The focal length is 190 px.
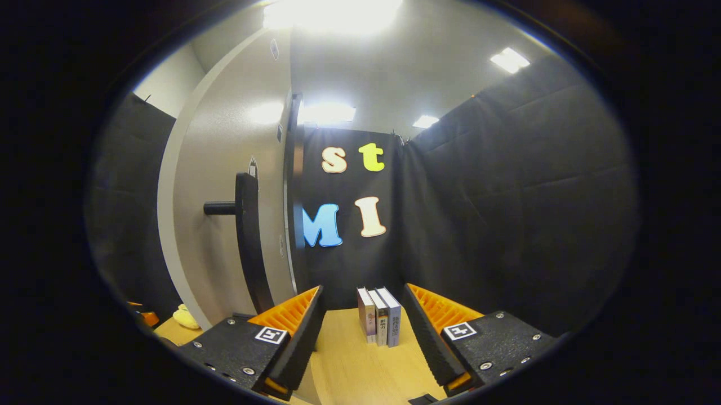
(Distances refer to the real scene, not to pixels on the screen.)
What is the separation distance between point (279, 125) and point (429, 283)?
3.698ft

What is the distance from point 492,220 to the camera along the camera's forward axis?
0.646 meters

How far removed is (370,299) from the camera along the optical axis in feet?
1.667

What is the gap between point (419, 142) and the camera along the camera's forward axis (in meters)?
1.266

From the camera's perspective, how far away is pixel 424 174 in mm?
1191

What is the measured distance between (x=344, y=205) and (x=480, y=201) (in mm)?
838

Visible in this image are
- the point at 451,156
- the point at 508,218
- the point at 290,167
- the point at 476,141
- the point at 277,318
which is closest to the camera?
the point at 277,318

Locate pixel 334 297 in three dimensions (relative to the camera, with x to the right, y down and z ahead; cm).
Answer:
(-17.3, 67.2, 104.3)

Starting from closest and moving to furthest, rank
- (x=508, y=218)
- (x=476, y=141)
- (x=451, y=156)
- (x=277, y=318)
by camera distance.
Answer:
(x=277, y=318)
(x=508, y=218)
(x=476, y=141)
(x=451, y=156)

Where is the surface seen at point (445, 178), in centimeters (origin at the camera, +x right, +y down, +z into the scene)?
(49.3, -18.9, 97.4)

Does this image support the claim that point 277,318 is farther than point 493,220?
No

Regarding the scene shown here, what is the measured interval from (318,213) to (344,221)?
0.593 feet

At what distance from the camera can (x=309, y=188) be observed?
1.190 metres

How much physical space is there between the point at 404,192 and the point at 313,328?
50.19 inches

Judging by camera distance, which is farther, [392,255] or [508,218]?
[392,255]

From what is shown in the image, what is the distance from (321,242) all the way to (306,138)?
2.952ft

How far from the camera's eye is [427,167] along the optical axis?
1165mm

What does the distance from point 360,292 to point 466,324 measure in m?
0.569

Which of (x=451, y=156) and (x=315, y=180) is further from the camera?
(x=315, y=180)

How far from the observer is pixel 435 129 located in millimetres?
1051

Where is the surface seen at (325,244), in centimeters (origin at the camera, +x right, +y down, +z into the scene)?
(-22.7, 27.6, 111.7)

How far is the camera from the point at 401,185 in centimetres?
134.3

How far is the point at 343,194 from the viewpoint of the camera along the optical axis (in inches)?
49.01
